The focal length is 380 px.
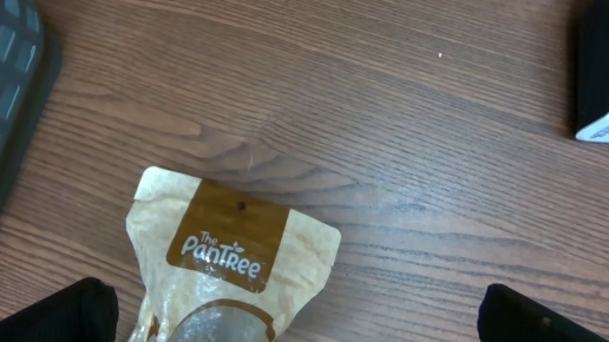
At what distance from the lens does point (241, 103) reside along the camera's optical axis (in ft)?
1.015

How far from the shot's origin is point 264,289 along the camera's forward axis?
9.83 inches

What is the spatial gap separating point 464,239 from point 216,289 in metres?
0.186

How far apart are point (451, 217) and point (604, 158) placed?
0.127 m

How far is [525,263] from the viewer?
291mm

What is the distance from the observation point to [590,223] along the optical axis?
0.962ft

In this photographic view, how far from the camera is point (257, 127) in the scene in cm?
30.7

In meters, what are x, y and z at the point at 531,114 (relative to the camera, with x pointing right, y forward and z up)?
(0.178, 0.303, 0.044)

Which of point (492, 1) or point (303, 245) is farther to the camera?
point (492, 1)

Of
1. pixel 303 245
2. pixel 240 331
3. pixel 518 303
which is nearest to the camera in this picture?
pixel 518 303

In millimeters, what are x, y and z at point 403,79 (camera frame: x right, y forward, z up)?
(79, 309, 73)

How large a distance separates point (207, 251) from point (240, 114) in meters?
0.115

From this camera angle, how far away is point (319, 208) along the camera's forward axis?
0.299 m

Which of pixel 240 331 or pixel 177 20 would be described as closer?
pixel 240 331

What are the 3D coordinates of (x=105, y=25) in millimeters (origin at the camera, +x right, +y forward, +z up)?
(-170, 319, 125)

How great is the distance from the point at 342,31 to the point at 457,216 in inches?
6.82

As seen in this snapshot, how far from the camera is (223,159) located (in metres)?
0.304

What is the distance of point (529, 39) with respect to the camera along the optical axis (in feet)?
1.017

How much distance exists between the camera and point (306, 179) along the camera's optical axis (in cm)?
30.1

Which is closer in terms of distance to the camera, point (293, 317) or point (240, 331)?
point (240, 331)

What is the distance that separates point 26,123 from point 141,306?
0.559 feet

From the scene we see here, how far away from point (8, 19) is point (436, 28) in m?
0.308

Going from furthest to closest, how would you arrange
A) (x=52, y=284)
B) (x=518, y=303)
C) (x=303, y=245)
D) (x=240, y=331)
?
1. (x=52, y=284)
2. (x=303, y=245)
3. (x=240, y=331)
4. (x=518, y=303)
